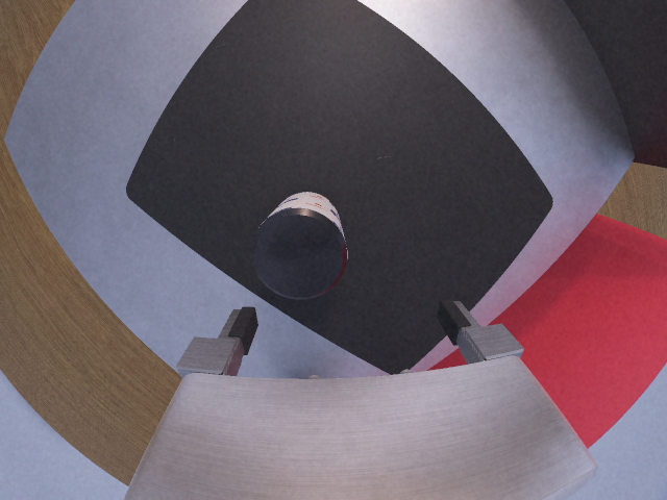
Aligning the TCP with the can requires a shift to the left.
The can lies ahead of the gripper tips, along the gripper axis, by 5.7 centimetres.
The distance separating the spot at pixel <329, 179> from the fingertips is 17.9 centimetres.
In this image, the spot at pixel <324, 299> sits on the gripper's left.
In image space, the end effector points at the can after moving up.
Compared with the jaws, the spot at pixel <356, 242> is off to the right.
